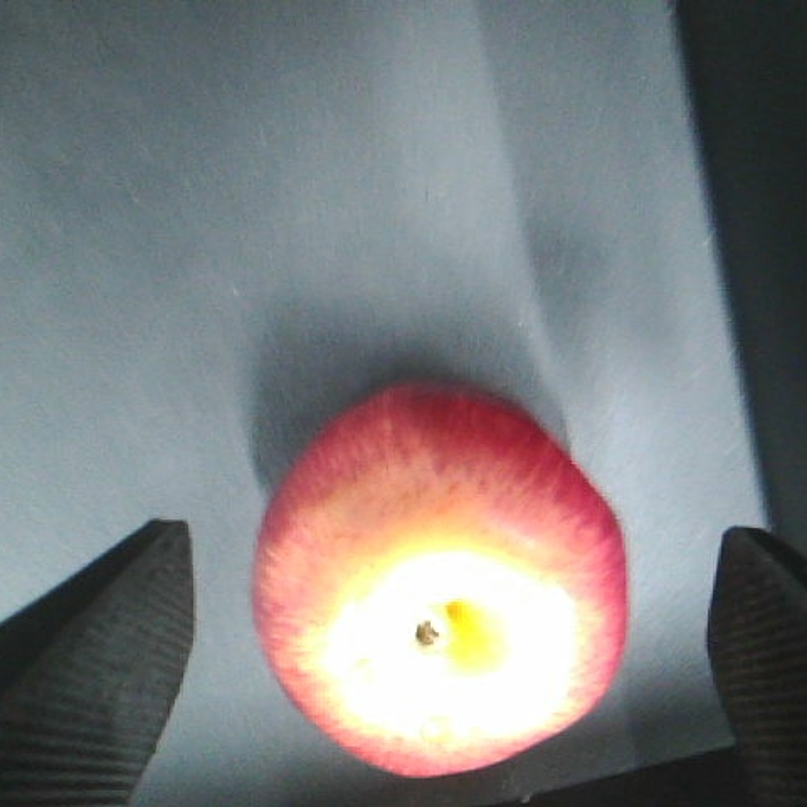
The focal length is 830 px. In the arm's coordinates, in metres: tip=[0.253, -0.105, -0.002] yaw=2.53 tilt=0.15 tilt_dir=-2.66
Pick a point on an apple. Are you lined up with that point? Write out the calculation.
Apple: pixel (441, 580)
Where the gripper would land: (459, 526)
Offset right in the picture: about -0.003 m
Offset up in the picture: about -0.010 m
Picture right, in the arm's axes = (cos(yaw), sin(yaw)) = (cos(2.53), sin(2.53)) = (-0.819, 0.574)
Picture up, in the arm's axes = (-sin(yaw), cos(yaw)) = (-0.574, -0.819)
Move = offset right * picture right + offset up * picture up = -0.003 * (-0.819, 0.574) + (-0.010) * (-0.574, -0.819) = (0.008, 0.006) m
Goal = tip + move = (0.253, -0.105) + (0.008, 0.006) = (0.261, -0.099) m
Distance to move = sqrt(0.008^2 + 0.006^2) = 0.010 m
Lined up (within 0.02 m)? 0.010 < 0.02, so yes
